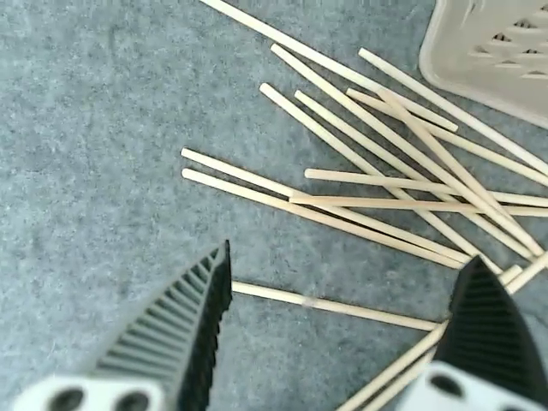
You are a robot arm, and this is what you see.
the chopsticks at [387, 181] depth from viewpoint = 22 cm
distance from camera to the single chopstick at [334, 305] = 23 cm
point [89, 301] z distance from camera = 22 cm
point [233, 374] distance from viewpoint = 23 cm
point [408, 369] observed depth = 24 cm
